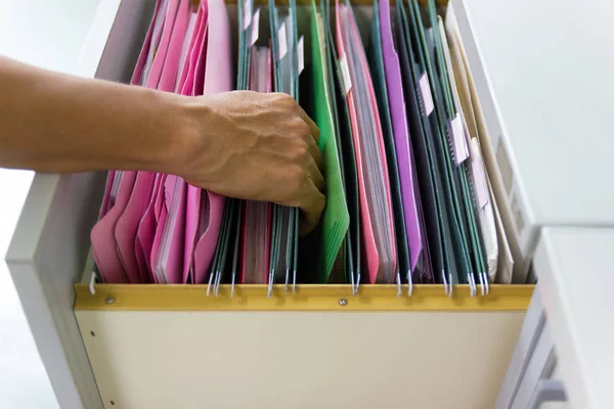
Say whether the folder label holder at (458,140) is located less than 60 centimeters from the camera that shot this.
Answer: nope
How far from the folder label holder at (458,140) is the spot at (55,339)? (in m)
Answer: 0.361 meters
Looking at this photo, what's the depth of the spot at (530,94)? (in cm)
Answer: 71.6 centimeters
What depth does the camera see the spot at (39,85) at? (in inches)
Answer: 27.1 inches
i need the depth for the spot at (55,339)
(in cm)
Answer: 72.1 centimeters
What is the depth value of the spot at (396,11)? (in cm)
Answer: 93.8 centimeters
